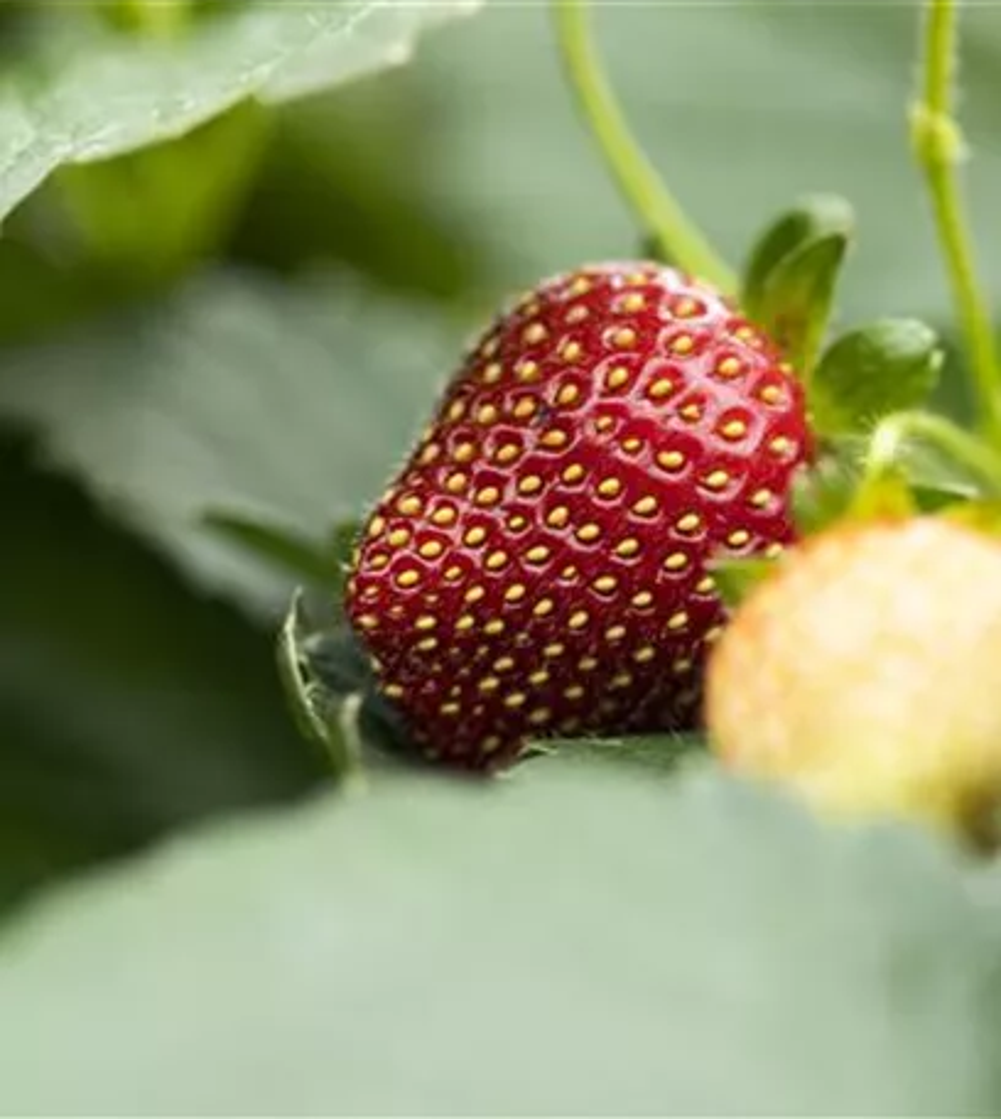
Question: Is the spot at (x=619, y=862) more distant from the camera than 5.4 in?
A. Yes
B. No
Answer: A

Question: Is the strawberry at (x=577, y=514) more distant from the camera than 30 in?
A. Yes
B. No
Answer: B

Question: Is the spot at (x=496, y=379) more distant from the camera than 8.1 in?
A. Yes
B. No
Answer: A

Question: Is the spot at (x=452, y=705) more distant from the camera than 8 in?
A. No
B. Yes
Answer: B

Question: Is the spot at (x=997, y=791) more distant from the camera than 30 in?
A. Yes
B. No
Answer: B

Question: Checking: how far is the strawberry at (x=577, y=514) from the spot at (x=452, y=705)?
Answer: 1.5 cm.

